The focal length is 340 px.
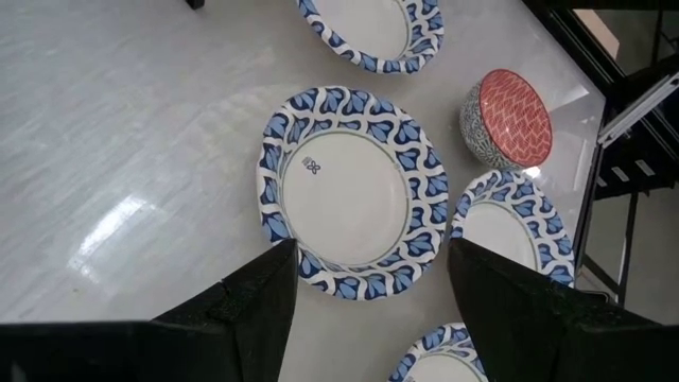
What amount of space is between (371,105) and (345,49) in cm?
5.8

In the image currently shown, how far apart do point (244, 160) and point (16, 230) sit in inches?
6.16

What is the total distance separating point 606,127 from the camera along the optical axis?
1.911 ft

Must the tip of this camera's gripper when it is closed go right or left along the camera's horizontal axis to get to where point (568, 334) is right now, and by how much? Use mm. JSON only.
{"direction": "right", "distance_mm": 28}

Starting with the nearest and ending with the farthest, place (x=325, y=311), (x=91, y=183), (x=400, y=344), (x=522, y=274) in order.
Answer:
(x=522, y=274) → (x=91, y=183) → (x=325, y=311) → (x=400, y=344)

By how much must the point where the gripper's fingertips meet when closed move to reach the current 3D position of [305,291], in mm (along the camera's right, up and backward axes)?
(-42, -63, -184)

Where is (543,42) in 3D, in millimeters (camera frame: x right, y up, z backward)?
(342, 259, -579)

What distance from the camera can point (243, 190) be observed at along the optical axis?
291mm

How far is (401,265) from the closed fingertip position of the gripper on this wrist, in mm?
204

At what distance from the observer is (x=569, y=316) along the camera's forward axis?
0.06 m

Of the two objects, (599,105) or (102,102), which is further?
(599,105)

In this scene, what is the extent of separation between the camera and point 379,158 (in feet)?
1.16

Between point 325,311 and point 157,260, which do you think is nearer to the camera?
point 157,260

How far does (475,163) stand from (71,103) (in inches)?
15.90

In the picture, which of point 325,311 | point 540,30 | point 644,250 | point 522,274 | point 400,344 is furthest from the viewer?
point 644,250

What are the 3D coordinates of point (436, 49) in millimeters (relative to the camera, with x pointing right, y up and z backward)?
(103, 160, -377)

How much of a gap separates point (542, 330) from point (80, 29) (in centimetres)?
34.7

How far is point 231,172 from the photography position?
0.29m

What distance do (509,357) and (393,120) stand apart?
11.00 inches

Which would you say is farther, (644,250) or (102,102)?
(644,250)

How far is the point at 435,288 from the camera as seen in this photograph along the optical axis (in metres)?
0.35

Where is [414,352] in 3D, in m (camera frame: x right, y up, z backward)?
(0.058, -0.129, -0.279)

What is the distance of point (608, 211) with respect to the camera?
2.01 meters

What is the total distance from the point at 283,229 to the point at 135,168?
0.12 meters

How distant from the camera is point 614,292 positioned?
5.996 ft

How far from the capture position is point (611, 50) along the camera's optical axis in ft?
2.19

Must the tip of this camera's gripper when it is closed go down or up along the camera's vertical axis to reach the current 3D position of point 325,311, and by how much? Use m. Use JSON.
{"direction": "down", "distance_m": 0.082}
